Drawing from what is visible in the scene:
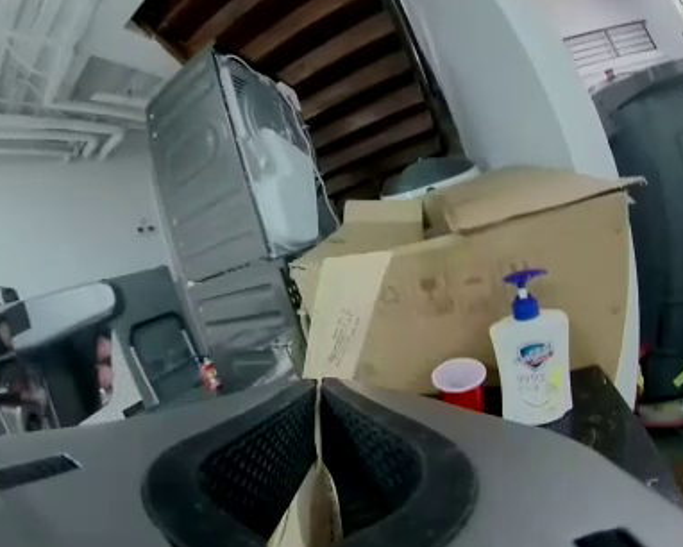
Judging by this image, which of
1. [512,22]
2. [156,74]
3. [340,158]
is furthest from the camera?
[340,158]

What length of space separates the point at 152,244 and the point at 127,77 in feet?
4.66

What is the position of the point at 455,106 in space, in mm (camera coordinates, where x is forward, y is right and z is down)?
(1577, 798, -1132)

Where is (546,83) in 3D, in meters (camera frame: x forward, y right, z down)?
(0.394, 0.423, -0.372)

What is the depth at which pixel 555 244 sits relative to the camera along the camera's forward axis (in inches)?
11.01

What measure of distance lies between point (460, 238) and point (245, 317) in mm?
777

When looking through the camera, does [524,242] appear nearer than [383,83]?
Yes

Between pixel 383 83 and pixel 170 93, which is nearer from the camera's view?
pixel 170 93

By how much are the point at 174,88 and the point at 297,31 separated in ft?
2.80

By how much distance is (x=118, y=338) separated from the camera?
1.61 m

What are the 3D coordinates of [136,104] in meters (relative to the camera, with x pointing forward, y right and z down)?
(1.393, -1.453, -1.163)

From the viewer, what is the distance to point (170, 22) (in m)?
0.97

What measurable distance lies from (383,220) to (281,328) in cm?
47.8

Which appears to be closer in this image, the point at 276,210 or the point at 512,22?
the point at 512,22

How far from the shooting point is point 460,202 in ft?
1.67

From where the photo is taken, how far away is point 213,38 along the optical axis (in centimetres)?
111.3

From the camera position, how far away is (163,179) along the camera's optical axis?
91.5cm

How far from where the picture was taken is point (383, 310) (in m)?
0.41

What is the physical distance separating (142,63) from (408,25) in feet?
5.70

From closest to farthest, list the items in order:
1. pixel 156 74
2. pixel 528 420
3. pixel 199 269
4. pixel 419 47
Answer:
1. pixel 528 420
2. pixel 199 269
3. pixel 156 74
4. pixel 419 47

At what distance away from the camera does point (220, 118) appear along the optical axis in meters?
0.76

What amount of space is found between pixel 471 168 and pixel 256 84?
1.00m

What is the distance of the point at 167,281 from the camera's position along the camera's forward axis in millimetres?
2049
